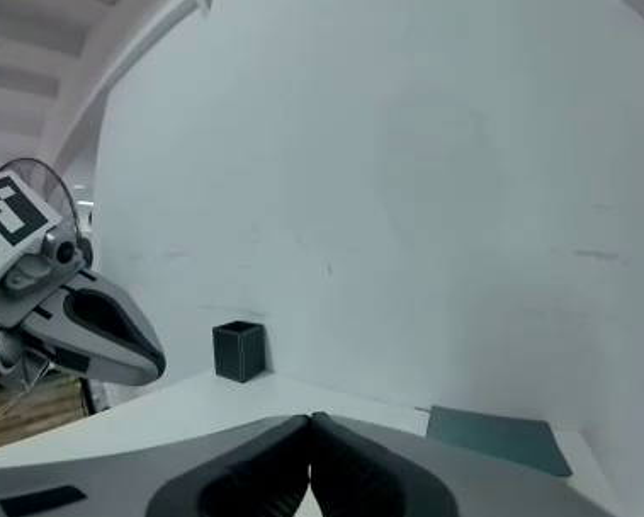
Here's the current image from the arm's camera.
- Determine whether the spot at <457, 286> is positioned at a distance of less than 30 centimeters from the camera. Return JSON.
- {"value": false}
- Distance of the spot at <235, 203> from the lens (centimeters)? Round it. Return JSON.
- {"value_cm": 70}
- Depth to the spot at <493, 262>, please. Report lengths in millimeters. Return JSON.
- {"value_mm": 411}
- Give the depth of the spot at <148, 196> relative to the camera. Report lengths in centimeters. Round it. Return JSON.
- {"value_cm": 95}
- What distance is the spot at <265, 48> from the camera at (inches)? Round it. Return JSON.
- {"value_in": 26}
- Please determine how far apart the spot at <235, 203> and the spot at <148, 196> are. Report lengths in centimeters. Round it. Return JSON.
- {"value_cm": 56}
